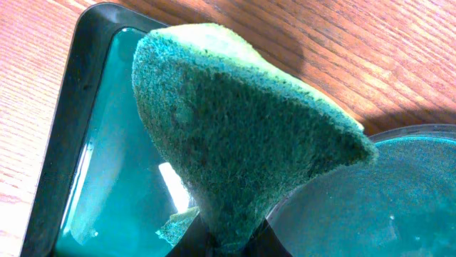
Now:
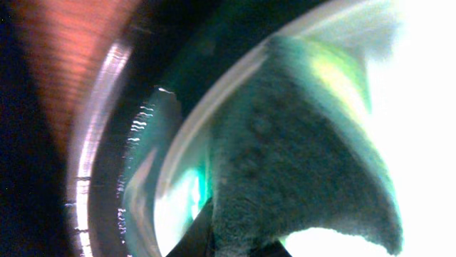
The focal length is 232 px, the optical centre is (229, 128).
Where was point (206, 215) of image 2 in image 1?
on the gripper
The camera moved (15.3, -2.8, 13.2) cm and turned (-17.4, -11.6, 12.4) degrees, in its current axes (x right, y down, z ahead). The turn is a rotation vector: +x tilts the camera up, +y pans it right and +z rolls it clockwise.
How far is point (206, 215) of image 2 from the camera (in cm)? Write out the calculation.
In image 1: it moves with the camera, so can't triangulate
Depth by eye ≈ 7.6 cm
